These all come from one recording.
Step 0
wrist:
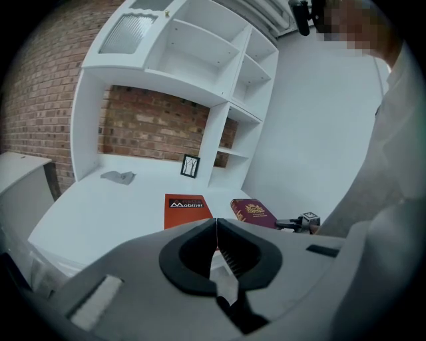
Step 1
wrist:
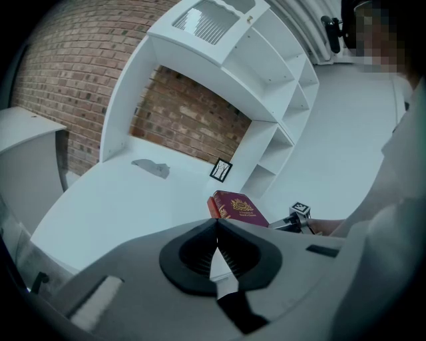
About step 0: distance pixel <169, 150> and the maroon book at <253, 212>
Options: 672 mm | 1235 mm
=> 672 mm
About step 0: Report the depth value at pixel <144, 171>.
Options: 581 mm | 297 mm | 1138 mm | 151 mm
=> 581 mm
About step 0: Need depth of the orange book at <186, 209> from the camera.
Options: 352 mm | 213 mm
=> 352 mm
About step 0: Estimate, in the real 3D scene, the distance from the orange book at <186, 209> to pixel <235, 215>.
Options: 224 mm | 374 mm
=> 224 mm
